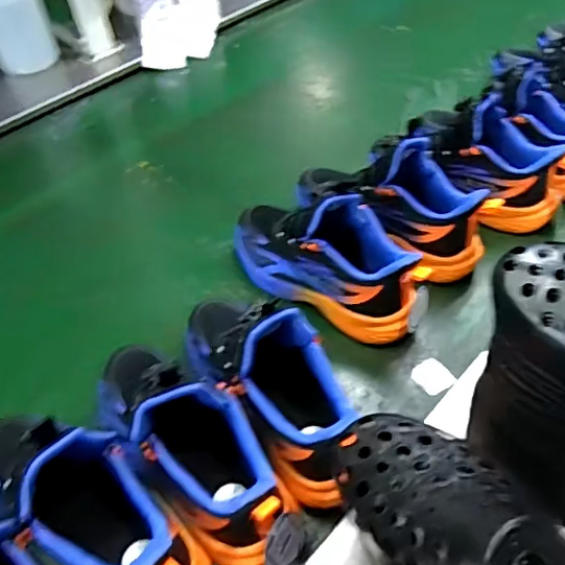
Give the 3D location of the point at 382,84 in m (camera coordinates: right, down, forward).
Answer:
(0.235, -0.461, 1.379)

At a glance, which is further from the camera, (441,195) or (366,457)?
(441,195)

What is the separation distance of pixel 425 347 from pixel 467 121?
27.9 centimetres

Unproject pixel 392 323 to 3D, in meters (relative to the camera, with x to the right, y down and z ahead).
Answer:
(0.115, 0.043, 0.609)

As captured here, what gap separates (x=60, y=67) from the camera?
109.4cm

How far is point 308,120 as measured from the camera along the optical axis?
4.084 ft

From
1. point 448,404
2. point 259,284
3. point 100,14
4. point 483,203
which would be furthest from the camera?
point 100,14

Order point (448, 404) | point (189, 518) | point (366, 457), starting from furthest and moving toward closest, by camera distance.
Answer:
point (448, 404)
point (189, 518)
point (366, 457)

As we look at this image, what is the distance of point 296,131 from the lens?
4.131 ft

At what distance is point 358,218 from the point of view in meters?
0.623

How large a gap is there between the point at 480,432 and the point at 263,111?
3.043 feet

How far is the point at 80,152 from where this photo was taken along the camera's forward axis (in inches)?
42.37

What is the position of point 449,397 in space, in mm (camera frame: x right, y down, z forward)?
(161, 110, 556)

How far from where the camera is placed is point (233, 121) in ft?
4.072

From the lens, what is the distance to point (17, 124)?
0.988m

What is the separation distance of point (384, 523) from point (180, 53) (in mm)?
1002

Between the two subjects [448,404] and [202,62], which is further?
[202,62]

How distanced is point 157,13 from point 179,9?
0.159ft

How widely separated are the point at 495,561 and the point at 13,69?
3.635ft

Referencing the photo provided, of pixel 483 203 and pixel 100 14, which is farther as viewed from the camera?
pixel 100 14

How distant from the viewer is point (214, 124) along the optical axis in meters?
1.233

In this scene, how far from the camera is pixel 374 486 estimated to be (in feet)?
1.034

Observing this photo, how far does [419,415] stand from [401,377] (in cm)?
5.1
